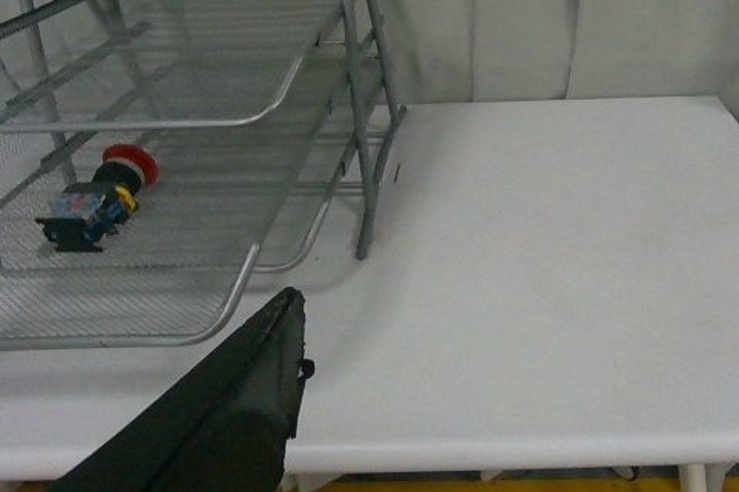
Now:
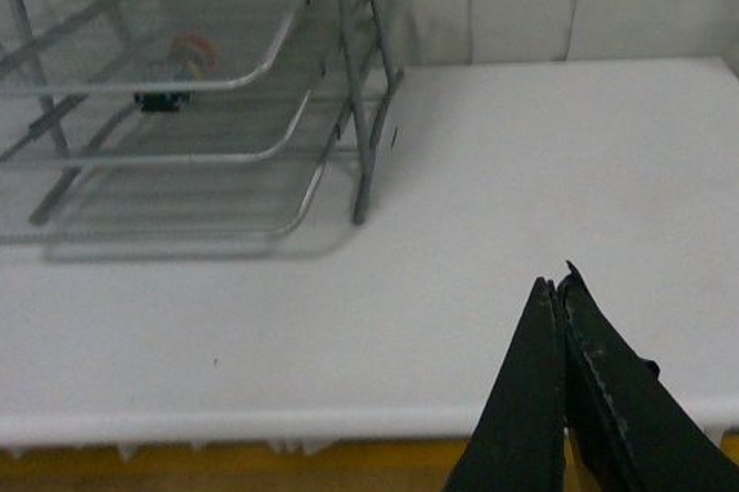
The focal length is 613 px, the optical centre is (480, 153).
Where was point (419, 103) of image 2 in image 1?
[421, 139]
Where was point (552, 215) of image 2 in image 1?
[552, 251]
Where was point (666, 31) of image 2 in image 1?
[663, 70]
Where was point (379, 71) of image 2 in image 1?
[383, 108]
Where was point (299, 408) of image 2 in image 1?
[301, 443]
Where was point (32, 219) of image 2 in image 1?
[40, 253]
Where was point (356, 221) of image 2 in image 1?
[359, 256]
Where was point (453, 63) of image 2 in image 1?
[455, 100]
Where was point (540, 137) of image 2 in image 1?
[540, 173]
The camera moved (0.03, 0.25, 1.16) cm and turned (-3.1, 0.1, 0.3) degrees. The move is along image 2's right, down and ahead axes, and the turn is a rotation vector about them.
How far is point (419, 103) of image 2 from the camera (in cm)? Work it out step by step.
Match in image 1: (421, 139)
Lens distortion: small
With the camera's turn undone = (421, 139) rotated by (3.1, -0.1, -0.3) degrees = (420, 106)
Parallax in y = 106 - 103 = 3 px, too small to triangulate
Estimated depth ≈ 66.6 cm
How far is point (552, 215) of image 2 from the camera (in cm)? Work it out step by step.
Match in image 1: (552, 251)
Lens distortion: small
With the camera's turn undone = (552, 251) rotated by (3.1, -0.1, -0.3) degrees = (551, 217)
Parallax in y = 217 - 215 = 2 px, too small to triangulate
Estimated depth ≈ 51.1 cm
